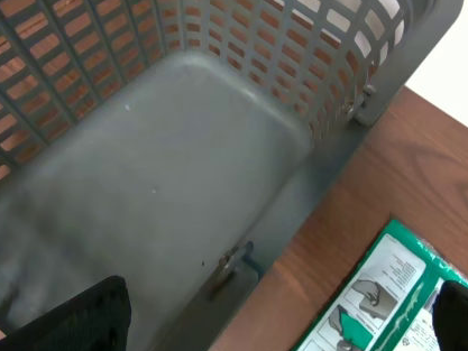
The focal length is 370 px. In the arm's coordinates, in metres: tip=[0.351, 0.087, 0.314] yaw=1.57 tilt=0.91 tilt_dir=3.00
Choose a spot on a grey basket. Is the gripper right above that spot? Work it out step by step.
Grey basket: pixel (305, 42)
Going straight down, the gripper lands at: (226, 332)
Error right in the image: about 0.055 m
Error up in the image: about 0.269 m
Image right, in the arm's axes = (cos(yaw), sin(yaw)) = (cos(1.57), sin(1.57)) = (0.001, 1.000)
Image up, in the arm's axes = (-sin(yaw), cos(yaw)) = (-1.000, 0.001)
Move = error right * image right + error up * image up = 0.055 * (0.001, 1.000) + 0.269 * (-1.000, 0.001) = (-0.269, 0.055) m
Target = tip + move = (0.351, 0.087) + (-0.269, 0.055) = (0.082, 0.142) m
Length of the move = sqrt((-0.269)^2 + 0.055^2) = 0.275 m
Lined up (within 0.02 m)? 0.275 >= 0.02, so no
